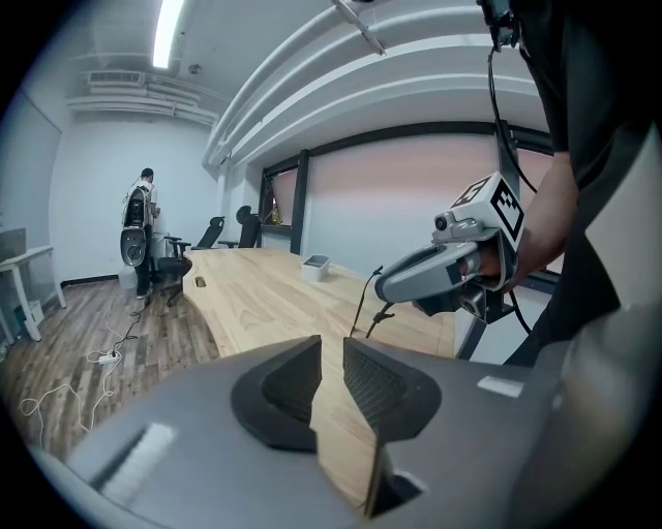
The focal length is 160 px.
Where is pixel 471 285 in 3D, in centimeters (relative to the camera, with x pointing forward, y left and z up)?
(14.9, -16.9, -2.8)

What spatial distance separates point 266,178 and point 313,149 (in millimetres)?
1058

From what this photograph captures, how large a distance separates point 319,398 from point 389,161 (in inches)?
55.08

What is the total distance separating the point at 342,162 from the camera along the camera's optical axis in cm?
132.9

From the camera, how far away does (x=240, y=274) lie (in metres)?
0.611

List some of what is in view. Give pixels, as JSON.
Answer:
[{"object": "standing person", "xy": [147, 176]}, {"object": "glasses", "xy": [362, 305]}]

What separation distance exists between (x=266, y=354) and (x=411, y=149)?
1.389 m

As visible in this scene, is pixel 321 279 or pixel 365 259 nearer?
pixel 321 279

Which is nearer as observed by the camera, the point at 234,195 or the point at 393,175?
the point at 393,175

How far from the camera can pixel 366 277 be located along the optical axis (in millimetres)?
800

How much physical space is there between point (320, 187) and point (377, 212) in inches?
28.30

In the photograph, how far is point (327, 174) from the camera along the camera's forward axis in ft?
4.801

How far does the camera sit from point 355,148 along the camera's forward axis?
1.227 meters

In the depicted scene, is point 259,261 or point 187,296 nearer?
point 187,296

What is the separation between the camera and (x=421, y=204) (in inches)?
37.48

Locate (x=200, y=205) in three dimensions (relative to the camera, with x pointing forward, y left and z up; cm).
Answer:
(236.9, 248.1, 109.8)

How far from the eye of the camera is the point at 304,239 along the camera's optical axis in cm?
176.0

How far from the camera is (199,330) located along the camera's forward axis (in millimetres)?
1146
